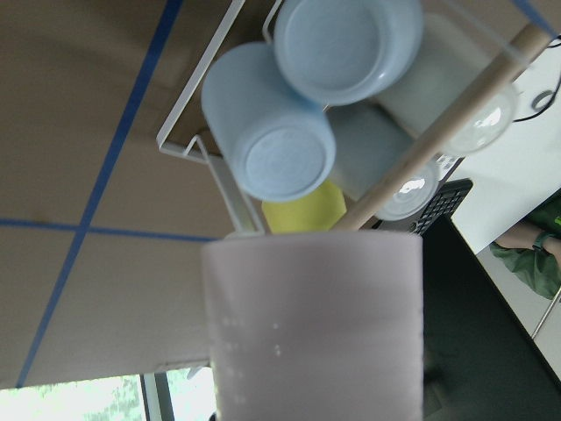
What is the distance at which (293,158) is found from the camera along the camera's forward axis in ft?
0.692

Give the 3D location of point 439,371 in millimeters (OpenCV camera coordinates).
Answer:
(247, 253, 632)

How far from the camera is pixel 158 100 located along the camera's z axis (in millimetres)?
343

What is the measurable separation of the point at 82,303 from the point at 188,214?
0.749 feet

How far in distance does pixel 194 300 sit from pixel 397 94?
50.2 cm

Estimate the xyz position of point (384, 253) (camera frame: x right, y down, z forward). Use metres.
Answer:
(0.034, 0.015, 0.133)

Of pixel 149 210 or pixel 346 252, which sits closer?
pixel 346 252

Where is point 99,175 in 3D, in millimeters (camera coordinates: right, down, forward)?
(-175, -32, 389)

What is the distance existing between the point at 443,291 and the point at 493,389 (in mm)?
145

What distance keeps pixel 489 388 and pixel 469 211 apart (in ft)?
1.647

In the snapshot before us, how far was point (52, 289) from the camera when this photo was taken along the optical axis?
1.697 ft

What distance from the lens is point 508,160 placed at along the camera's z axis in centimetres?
81.4

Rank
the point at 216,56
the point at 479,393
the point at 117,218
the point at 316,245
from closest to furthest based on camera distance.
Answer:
the point at 316,245, the point at 216,56, the point at 117,218, the point at 479,393

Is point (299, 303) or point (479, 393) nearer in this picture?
point (299, 303)

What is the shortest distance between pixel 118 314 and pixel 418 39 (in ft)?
1.924

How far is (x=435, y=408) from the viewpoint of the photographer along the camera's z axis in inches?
25.46

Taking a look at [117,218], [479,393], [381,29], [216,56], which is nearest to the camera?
[381,29]

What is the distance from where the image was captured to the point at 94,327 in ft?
2.076

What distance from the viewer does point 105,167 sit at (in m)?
0.384

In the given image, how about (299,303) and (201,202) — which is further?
(201,202)

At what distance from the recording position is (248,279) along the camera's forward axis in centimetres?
13.2

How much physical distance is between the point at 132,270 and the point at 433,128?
441 millimetres

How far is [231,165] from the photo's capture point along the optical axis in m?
0.215
